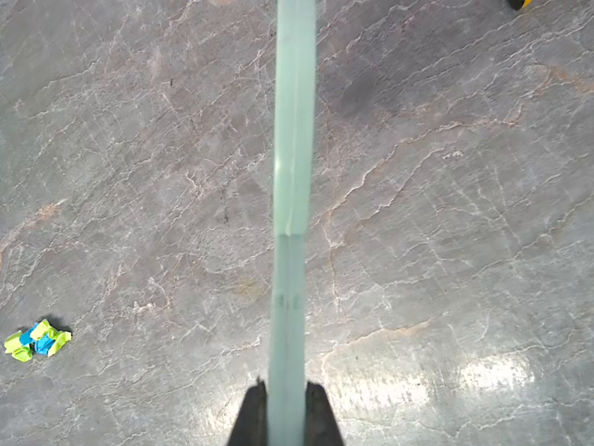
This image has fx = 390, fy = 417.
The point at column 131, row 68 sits 31.8 centimetres from the camera.
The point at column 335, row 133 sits 27.5 centimetres from the camera.
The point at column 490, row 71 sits 24.6 centimetres from the camera.
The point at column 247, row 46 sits 28.8 centimetres from the camera.
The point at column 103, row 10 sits 32.2 centimetres from the camera.
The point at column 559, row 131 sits 23.9 centimetres from the camera.
